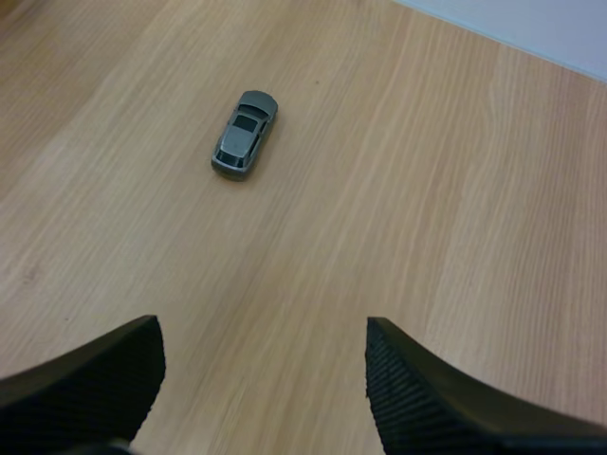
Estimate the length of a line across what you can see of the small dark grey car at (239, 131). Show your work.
True span ≈ 2.5 cm
Edge pixels: (226, 125), (262, 143)
Span in pixels = √((262 − 226)² + (143 − 125)²) = 40 px
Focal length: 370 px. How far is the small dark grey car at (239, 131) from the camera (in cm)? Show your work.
Depth = focal length × true span ÷ span in pixels = 370 × 2.5 ÷ 40 = 23.1 cm
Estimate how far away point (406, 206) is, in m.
0.25
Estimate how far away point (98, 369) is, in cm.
8.2
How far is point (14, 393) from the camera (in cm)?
6.4
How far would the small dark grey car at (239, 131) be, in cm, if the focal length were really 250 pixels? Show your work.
Depth = focal length × true span ÷ span in pixels = 250 × 2.5 ÷ 40 = 15.6 cm
